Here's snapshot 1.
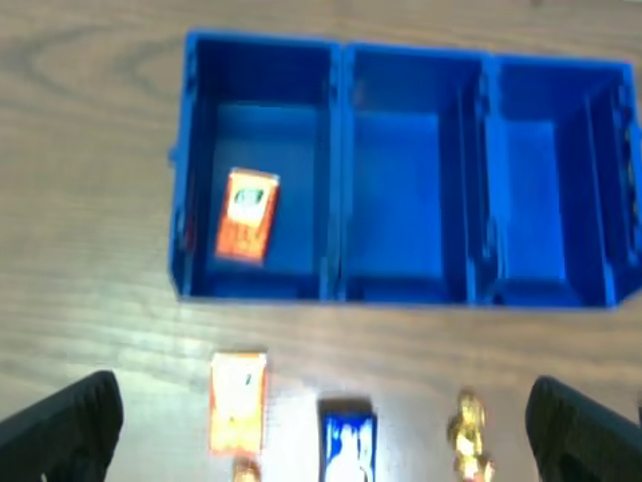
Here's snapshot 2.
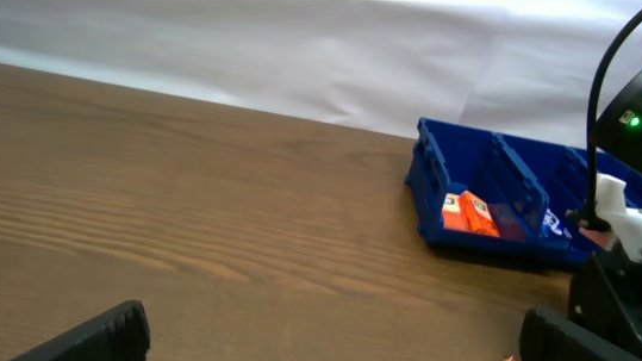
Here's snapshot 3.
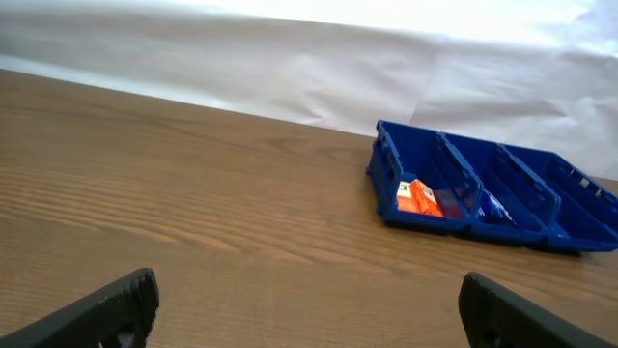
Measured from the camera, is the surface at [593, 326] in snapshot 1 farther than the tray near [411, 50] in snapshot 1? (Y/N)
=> Y.
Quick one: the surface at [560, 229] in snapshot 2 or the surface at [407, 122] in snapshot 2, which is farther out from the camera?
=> It would be the surface at [407, 122] in snapshot 2.
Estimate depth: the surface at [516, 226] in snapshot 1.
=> Estimated at 34.8cm.
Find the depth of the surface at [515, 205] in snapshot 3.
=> Around 42.1cm.
